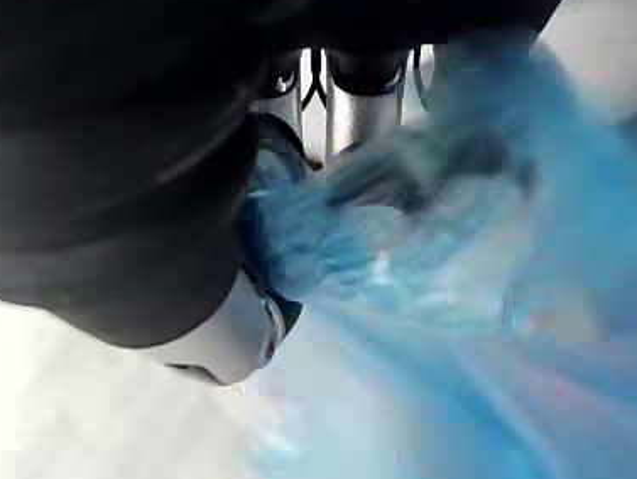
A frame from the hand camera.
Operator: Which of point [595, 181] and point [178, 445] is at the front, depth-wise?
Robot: It's point [595, 181].
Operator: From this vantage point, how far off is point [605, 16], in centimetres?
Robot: I'd estimate 41.1 cm.
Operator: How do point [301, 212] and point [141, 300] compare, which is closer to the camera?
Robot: Point [141, 300] is closer to the camera.
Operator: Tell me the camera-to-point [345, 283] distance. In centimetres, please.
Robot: I'd estimate 10.7 cm.
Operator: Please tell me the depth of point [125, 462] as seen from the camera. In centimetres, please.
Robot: It's 84.0 cm away.
